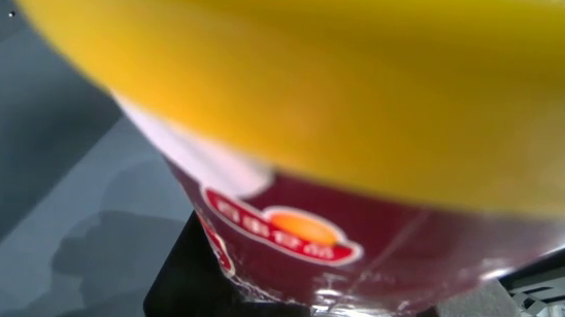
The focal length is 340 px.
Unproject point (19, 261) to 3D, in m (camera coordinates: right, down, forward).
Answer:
(-0.182, 0.072, 0.230)

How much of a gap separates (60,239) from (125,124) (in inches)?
4.70

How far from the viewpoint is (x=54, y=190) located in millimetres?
266

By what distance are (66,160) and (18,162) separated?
0.04m

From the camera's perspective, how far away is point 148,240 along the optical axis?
10.21 inches

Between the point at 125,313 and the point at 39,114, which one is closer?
the point at 125,313

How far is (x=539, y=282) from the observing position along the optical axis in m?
0.27

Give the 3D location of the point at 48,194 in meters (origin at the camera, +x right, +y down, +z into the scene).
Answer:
(-0.184, 0.028, 0.263)

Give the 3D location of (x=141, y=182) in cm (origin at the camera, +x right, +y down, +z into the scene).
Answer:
(-12.0, 2.1, 28.8)

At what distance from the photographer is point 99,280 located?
0.770ft

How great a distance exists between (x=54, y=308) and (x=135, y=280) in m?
0.05

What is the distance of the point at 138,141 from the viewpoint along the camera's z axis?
0.31 m

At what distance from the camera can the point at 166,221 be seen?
10.70 inches

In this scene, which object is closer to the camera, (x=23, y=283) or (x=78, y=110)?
(x=23, y=283)

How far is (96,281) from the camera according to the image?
234 millimetres

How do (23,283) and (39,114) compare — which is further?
(39,114)

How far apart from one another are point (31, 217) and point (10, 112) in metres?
0.11

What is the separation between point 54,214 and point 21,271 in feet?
0.14

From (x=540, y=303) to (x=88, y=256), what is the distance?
14.65 inches

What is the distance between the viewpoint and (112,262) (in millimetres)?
244

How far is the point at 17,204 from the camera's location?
0.830 feet
